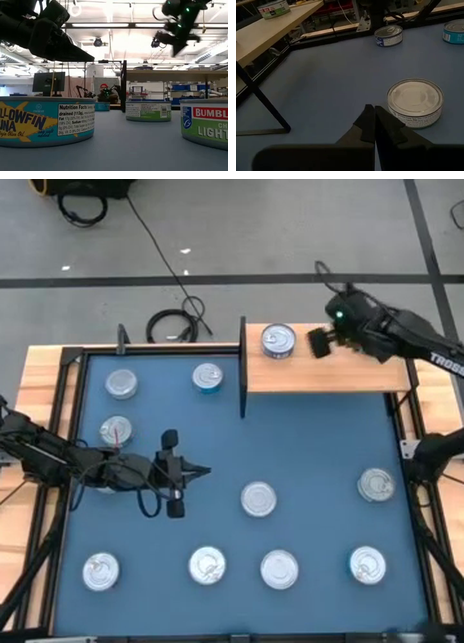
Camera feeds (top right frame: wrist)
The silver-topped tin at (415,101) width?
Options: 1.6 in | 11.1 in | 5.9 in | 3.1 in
3.1 in

